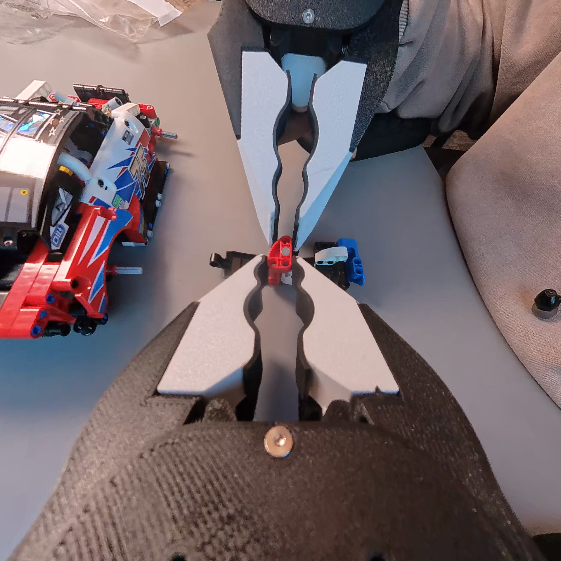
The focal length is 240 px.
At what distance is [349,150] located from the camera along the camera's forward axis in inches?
5.22

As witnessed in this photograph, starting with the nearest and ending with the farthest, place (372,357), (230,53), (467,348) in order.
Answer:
(372,357)
(230,53)
(467,348)

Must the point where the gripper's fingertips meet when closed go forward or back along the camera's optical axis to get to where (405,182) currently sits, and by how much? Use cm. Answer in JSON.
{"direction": "forward", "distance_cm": 11.0}

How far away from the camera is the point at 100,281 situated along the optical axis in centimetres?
13.0

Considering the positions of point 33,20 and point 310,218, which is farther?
point 33,20

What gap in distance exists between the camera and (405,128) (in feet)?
0.902

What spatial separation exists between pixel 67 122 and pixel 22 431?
0.567ft

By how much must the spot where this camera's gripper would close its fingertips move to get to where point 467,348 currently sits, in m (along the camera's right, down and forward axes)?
(0.144, 0.067, 0.028)

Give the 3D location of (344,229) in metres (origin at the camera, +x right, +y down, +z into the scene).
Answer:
(0.059, -0.048, 0.220)

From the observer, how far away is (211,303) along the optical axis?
95mm

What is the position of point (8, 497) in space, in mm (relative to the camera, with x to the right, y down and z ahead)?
(-131, 105, 114)

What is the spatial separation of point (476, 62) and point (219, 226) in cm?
29.7

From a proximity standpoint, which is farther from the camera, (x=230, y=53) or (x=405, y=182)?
(x=405, y=182)

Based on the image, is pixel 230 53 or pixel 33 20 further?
pixel 33 20

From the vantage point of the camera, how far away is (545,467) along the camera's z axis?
0.149 meters

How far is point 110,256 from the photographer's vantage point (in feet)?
0.584

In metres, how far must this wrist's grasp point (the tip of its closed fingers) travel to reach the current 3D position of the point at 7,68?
0.396

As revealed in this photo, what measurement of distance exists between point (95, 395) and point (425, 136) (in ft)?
1.335

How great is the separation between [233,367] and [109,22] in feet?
1.542

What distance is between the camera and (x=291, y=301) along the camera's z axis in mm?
180

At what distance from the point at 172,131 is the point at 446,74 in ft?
0.928

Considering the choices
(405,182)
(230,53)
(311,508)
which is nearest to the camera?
(311,508)

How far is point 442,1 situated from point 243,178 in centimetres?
21.0

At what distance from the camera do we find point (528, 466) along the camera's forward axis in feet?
0.486

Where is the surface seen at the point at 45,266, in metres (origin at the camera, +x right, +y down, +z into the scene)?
(-0.120, -0.007, 0.120)

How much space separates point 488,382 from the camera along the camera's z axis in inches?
6.70

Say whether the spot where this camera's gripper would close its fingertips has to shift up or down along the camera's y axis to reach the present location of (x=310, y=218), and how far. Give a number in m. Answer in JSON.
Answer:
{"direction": "up", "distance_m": 0.024}
